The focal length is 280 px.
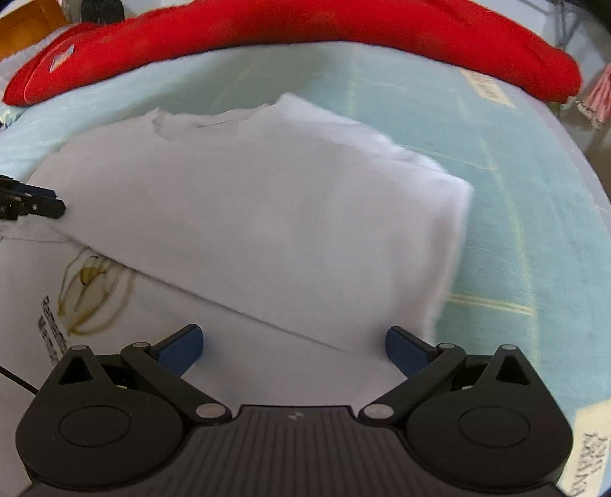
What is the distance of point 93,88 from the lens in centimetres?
44.2

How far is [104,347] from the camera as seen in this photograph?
0.149 meters

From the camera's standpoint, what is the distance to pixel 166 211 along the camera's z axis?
197 mm

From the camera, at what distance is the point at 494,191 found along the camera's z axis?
0.209 m

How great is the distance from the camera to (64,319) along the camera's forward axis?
16.0cm

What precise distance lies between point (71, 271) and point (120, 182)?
0.312 feet

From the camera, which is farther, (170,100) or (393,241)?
(170,100)

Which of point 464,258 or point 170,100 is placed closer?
point 464,258

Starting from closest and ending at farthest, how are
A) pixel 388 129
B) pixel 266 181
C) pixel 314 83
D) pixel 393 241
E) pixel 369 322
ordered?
pixel 369 322 < pixel 393 241 < pixel 266 181 < pixel 388 129 < pixel 314 83

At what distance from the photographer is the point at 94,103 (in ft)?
1.254

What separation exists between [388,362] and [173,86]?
448 mm

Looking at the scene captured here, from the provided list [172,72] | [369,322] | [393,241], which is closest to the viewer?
[369,322]

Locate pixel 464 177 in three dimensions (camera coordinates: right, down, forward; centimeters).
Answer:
(15.2, -7.7, 21.7)

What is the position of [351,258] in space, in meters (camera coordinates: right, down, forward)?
(0.034, -0.003, 0.169)

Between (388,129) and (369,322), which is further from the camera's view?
(388,129)

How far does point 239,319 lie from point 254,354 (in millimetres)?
21

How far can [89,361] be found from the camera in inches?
2.58

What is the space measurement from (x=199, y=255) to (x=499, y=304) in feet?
0.668

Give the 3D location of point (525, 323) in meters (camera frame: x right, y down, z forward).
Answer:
(0.161, 0.042, 0.149)

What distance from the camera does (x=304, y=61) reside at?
0.352m

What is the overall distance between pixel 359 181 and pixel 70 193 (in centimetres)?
28.6

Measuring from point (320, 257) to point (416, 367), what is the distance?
0.089 metres

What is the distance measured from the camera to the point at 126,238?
18.8 centimetres
